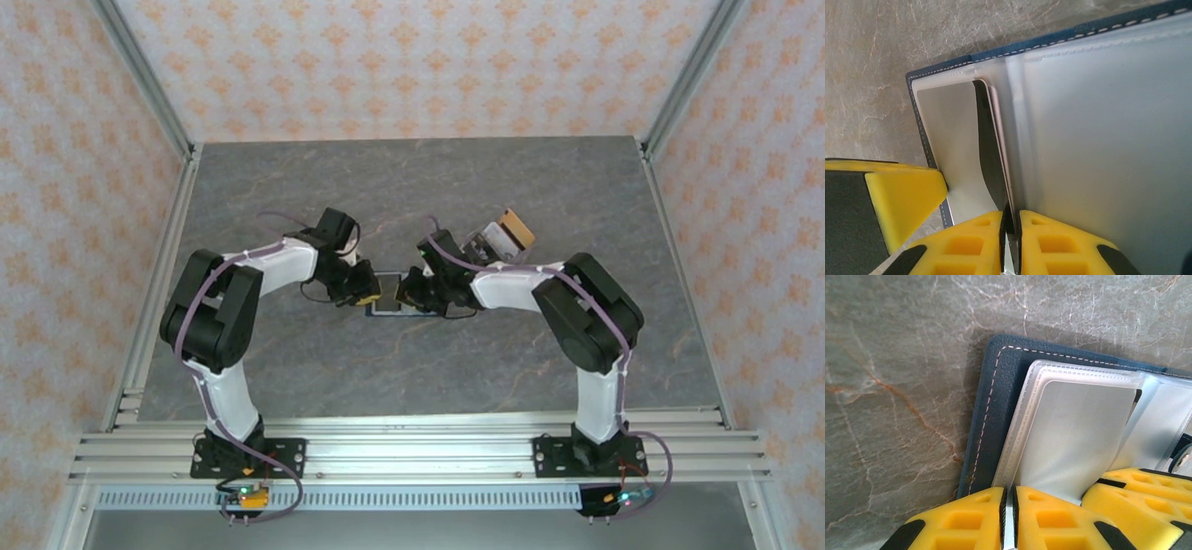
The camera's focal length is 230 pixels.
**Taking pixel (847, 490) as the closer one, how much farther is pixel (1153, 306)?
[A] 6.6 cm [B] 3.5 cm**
B

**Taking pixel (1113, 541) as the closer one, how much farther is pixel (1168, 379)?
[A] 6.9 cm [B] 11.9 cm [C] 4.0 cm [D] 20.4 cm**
A

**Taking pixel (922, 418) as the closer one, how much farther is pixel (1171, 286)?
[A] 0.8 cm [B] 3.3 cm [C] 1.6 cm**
B

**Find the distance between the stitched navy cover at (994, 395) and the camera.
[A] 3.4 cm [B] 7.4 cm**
B

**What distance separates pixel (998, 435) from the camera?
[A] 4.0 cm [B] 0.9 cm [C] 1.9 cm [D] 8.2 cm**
D

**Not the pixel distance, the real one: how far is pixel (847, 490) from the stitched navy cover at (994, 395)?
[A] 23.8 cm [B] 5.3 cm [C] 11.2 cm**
B

